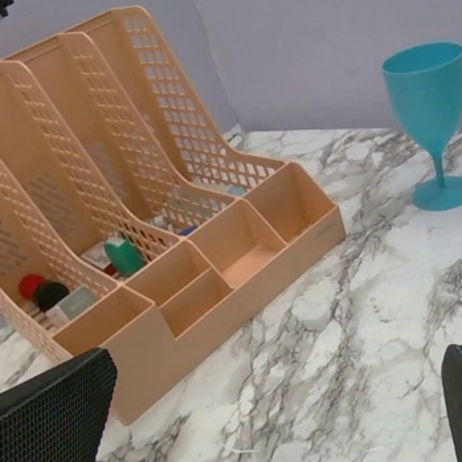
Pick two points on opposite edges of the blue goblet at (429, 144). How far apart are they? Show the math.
True size ≈ 18.3 cm
Opposite edges: (422, 45), (435, 210)
Size in the image = √((435 - 422)² + (210 - 45)²) = 166 px
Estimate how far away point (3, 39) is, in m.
0.697
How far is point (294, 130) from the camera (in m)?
0.962
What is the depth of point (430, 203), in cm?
67.9
